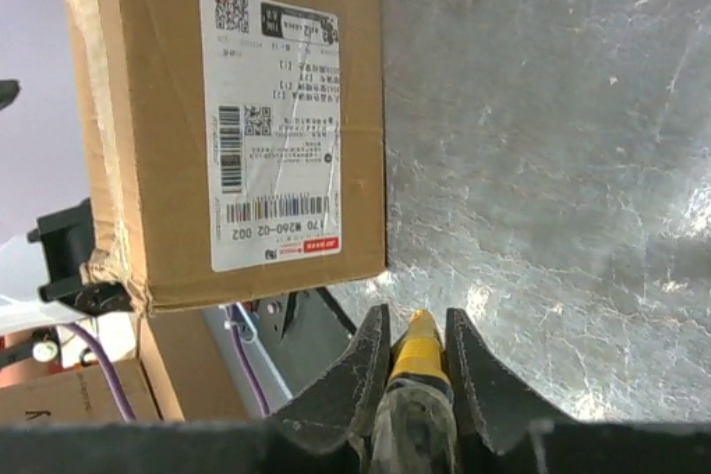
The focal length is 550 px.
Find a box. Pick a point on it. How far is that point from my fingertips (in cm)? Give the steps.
Where the fingertips would meet: pixel (422, 320), depth ~ 14.9 cm
Box: pixel (226, 25), depth ~ 24.7 cm
Ahead = object depth - fingertip depth = 24.7 - 14.9 = 9.8 cm
Right of the fingertips ~ -9.1 cm
Down from the fingertips ~ -12.0 cm
Distance = sqrt(ahead**2 + right**2 + down**2) = sqrt(9.8**2 + (-9.1)**2 + (-12.0)**2) = 18.0 cm
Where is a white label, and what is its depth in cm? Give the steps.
Location: (272, 81)
Edges: (268, 0), (280, 260)
Apparent size = sqrt((280 - 268)**2 + (260 - 0)**2) = 260 px
True size ~ 12.8 cm
Depth = focal length * true size / apparent size = 550 * 12.8 / 260 = 27.1 cm
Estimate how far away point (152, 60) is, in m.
0.228
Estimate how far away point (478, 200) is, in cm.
26.6
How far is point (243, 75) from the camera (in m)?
0.256
